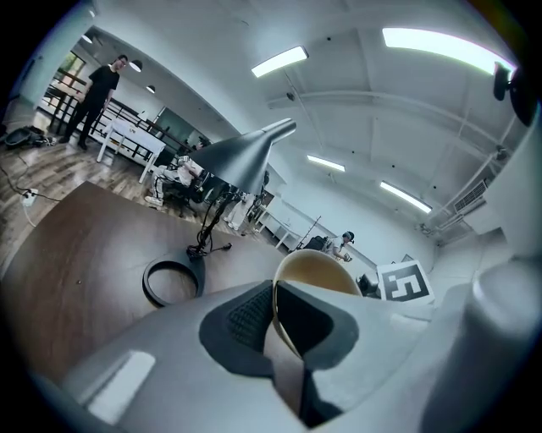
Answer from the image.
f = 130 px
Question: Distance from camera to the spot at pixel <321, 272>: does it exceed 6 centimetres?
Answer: yep

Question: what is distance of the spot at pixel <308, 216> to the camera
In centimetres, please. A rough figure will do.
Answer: 411

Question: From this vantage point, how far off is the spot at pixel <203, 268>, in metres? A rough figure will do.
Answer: 0.33

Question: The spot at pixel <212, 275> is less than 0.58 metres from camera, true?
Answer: yep

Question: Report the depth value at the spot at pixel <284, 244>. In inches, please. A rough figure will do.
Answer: 166

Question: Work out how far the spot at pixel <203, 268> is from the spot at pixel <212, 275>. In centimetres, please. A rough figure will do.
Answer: 4

